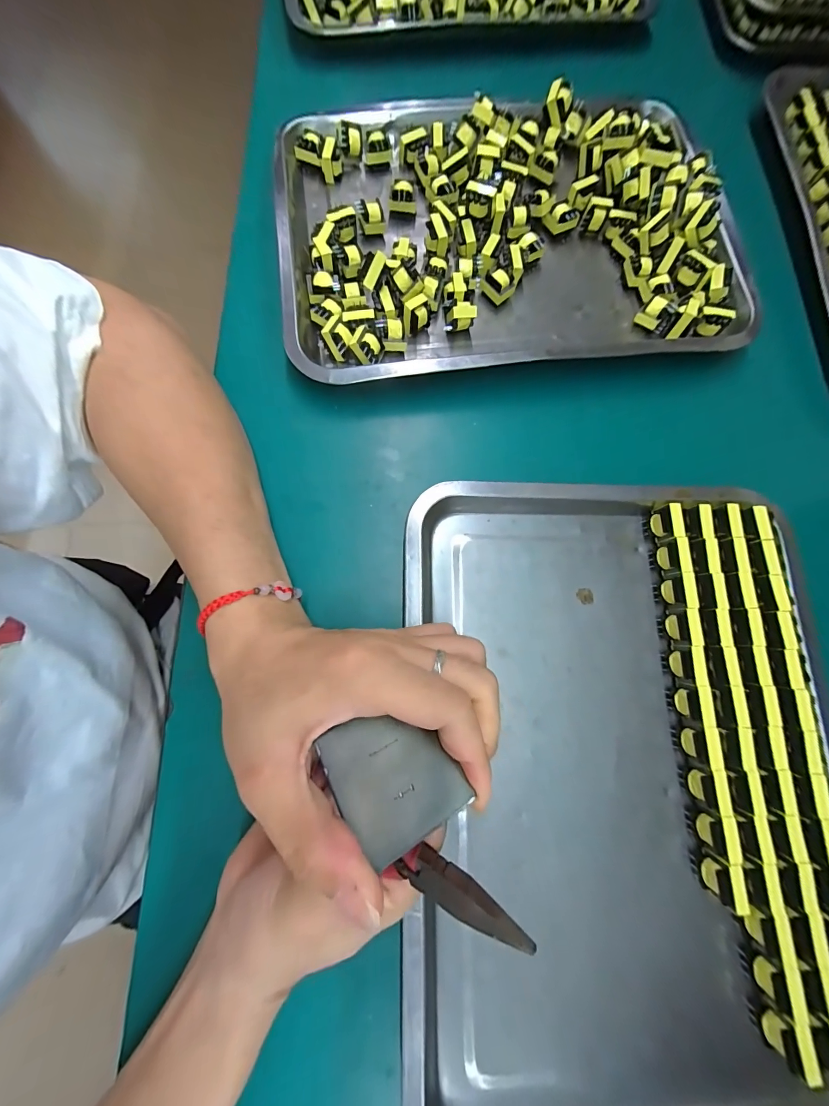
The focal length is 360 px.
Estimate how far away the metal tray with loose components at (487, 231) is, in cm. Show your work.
Edge pixels: (277, 249), (730, 206)
Physical span ≈ 38.6 cm
Apparent span = sqrt((730 - 277)^2 + (249 - 206)^2) = 455 px
Depth = focal length * physical span / apparent span = 360 * 38.6 / 455 = 30.5 cm
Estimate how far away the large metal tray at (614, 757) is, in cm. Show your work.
Edge pixels: (614, 484), (614, 1105)
Physical span ≈ 39.7 cm
Apparent span = 1105 - 484 = 621 px
Depth = focal length * physical span / apparent span = 360 * 39.7 / 621 = 23.0 cm
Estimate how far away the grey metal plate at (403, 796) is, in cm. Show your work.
Edge pixels: (337, 725), (416, 847)
Physical span ≈ 5.7 cm
Apparent span = sqrt((416 - 337)^2 + (847 - 725)^2) = 145 px
Depth = focal length * physical span / apparent span = 360 * 5.7 / 145 = 14.2 cm
